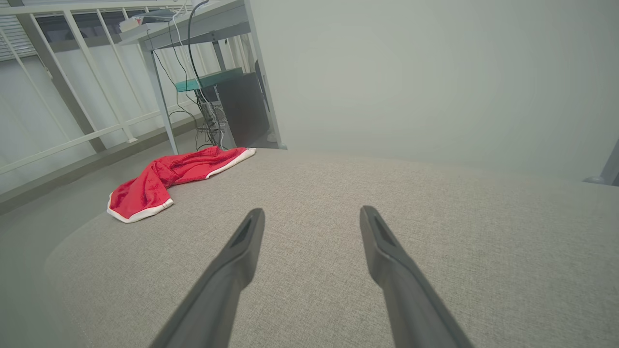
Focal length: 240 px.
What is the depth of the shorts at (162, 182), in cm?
48.2
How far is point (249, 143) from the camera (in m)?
1.896
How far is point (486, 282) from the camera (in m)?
0.210
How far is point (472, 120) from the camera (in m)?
0.605
